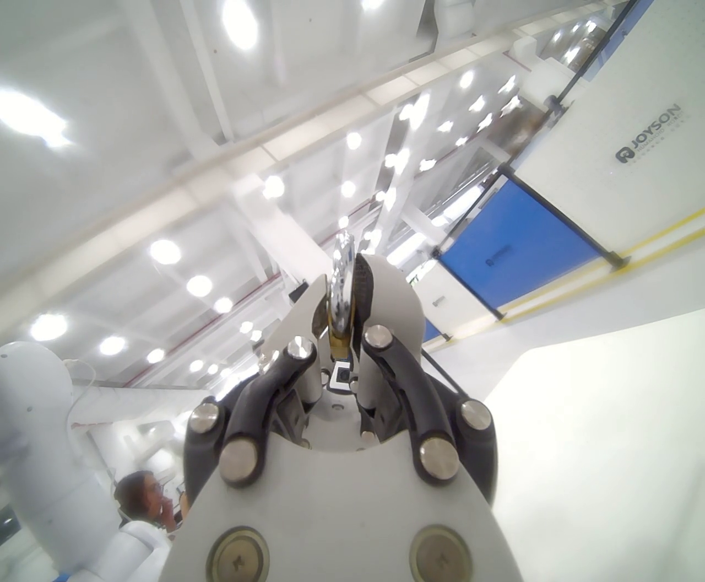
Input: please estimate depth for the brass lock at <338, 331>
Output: Looks like 6.2 inches.
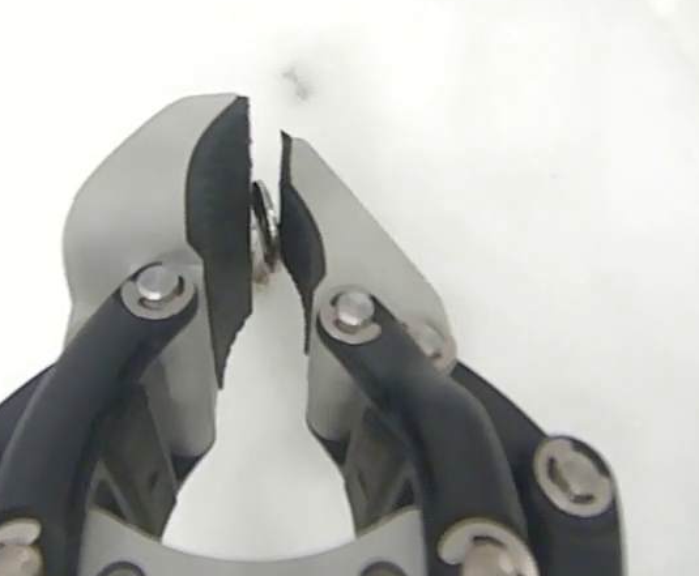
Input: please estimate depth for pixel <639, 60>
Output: Looks like 5.7 inches.
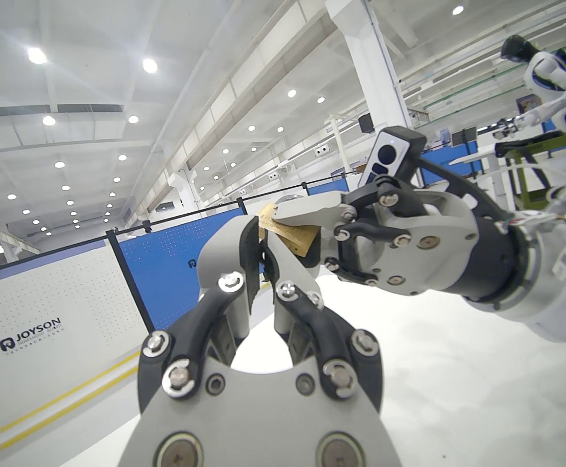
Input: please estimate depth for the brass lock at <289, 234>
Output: Looks like 6.2 inches.
